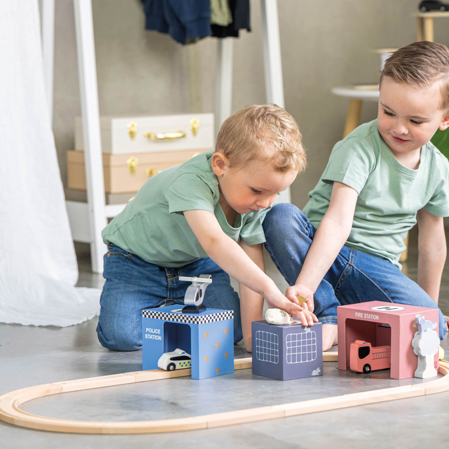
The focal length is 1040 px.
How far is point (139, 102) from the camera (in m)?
3.503
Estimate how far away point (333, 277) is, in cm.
217.5
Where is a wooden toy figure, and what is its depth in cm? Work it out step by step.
Position in the image: (425, 347)
Endpoints: (423, 316), (426, 378)
Span in pixels = sqrt((426 - 423)**2 + (378 - 316)**2) = 62 px
Real span ~ 10.7 cm
Distance from the camera = focal length * real span / span in pixels = 1040 * 10.7 / 62 = 179.5 cm
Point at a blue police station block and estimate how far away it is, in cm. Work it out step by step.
Position in the image: (189, 338)
Endpoints: (142, 329), (233, 347)
Span in pixels = sqrt((233 - 142)**2 + (347 - 329)**2) = 93 px
Real span ~ 16.6 cm
Distance from the camera = focal length * real span / span in pixels = 1040 * 16.6 / 93 = 185.6 cm
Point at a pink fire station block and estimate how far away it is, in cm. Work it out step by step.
Position in the image: (382, 332)
Endpoints: (338, 322), (437, 354)
Span in pixels = sqrt((437 - 338)**2 + (354 - 322)**2) = 104 px
Real span ~ 18.4 cm
Distance from the camera = focal length * real span / span in pixels = 1040 * 18.4 / 104 = 184.0 cm
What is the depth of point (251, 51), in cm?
379.7
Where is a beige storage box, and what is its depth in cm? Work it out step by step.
Position in the image: (124, 168)
Endpoints: (68, 176), (209, 148)
Span in pixels = sqrt((209 - 68)**2 + (176 - 148)**2) = 144 px
Real span ~ 43.0 cm
Distance from the camera = focal length * real span / span in pixels = 1040 * 43.0 / 144 = 310.6 cm
